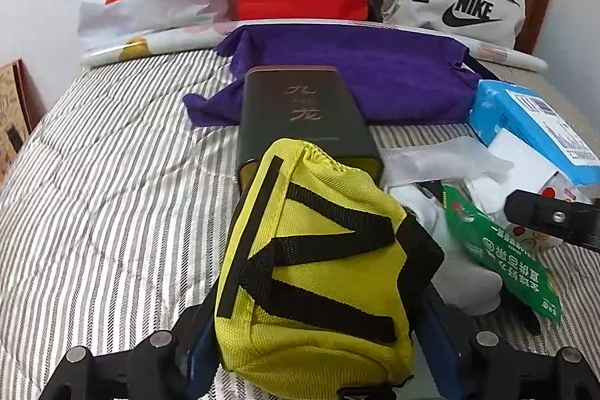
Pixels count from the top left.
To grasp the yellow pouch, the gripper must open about sixty-four millimetres.
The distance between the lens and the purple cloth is three hundred sixty-seven millimetres.
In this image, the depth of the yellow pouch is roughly one hundred millimetres.
